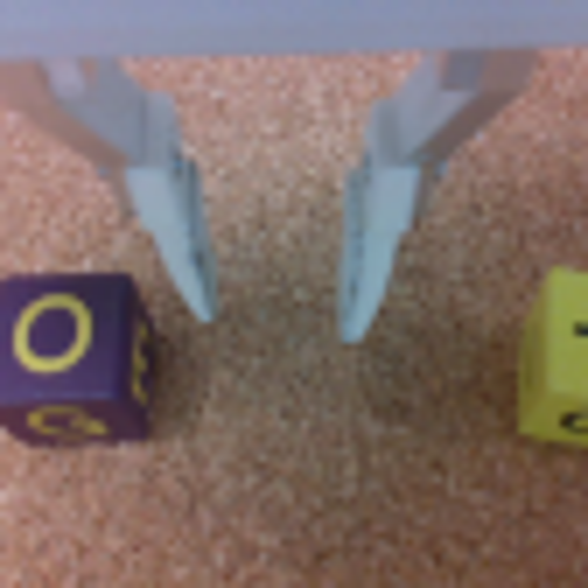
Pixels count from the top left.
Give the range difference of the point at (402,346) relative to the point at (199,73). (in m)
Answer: -0.055m
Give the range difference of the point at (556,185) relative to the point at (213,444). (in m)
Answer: 0.038m
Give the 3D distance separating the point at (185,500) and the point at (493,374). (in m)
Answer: 0.093m
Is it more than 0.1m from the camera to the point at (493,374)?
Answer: yes
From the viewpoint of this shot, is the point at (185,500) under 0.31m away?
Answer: yes
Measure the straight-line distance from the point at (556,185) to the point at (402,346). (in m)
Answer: 0.078m
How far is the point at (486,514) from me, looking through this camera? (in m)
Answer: 0.193m
